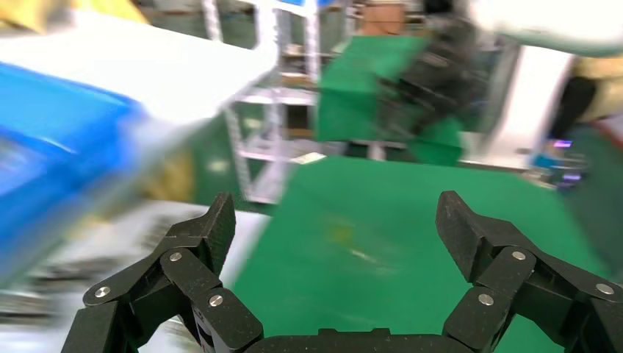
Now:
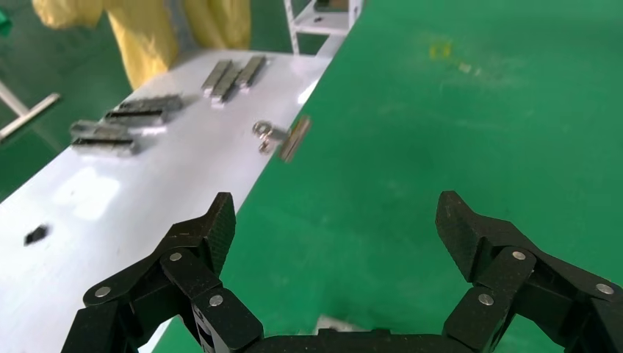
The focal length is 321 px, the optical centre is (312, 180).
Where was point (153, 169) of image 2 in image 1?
hidden
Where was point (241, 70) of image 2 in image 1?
hidden
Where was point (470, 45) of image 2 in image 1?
[365, 230]
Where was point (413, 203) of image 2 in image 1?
out of view
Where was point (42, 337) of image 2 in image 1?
out of view
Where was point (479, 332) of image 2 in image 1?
on the gripper
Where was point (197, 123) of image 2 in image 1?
hidden
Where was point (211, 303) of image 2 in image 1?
on the gripper
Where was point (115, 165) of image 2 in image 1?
[34, 340]
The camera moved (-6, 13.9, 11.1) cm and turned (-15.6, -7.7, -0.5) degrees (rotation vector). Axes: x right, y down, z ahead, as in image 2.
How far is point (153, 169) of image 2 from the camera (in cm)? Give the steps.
Same point in image 1: hidden, so can't triangulate
Depth by eye ~ 55.4 cm
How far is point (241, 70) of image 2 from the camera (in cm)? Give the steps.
Same point in image 1: hidden, so can't triangulate
Depth by eye ~ 69.5 cm
